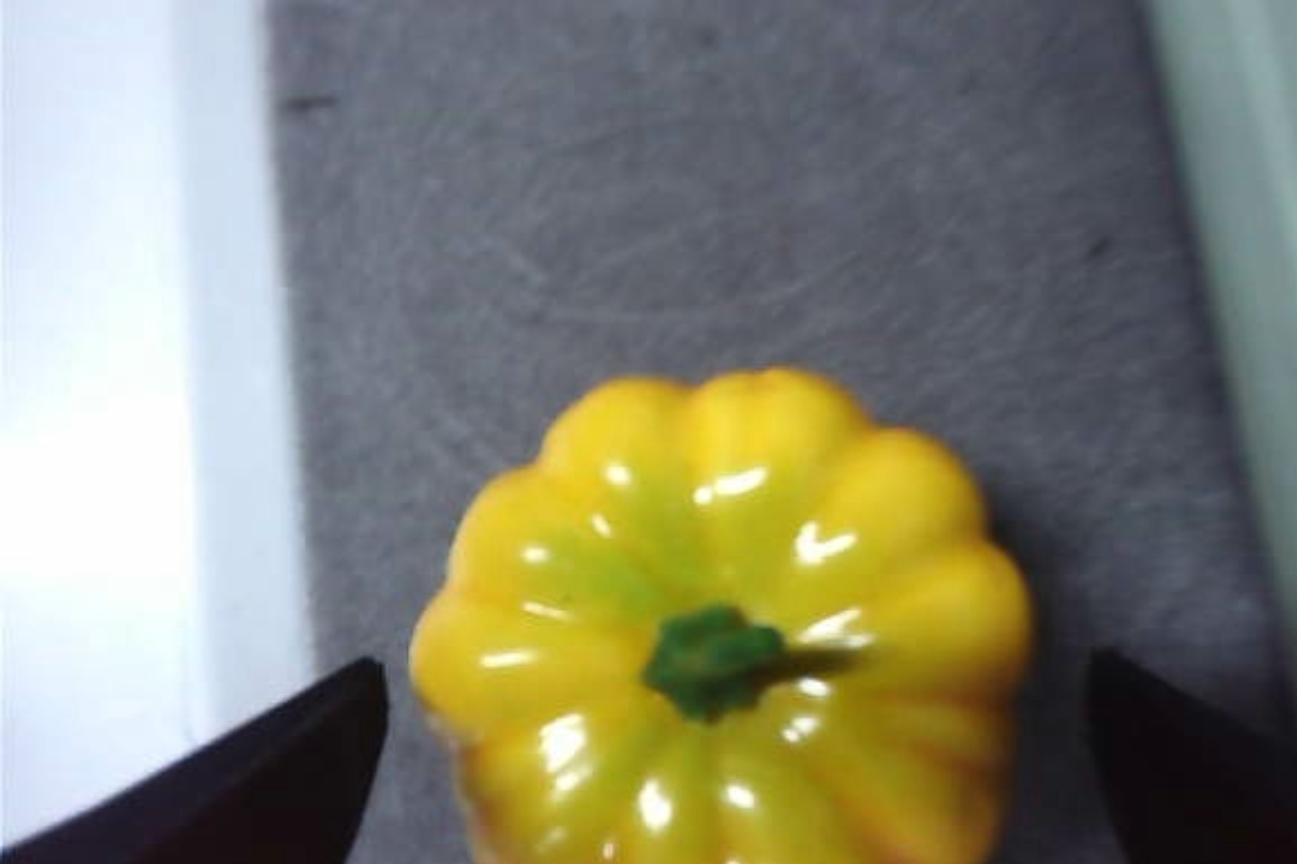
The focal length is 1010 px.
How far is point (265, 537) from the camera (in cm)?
17.4
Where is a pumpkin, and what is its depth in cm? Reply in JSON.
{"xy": [719, 663], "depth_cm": 10.8}
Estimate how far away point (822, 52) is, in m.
0.18
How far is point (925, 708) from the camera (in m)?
0.12
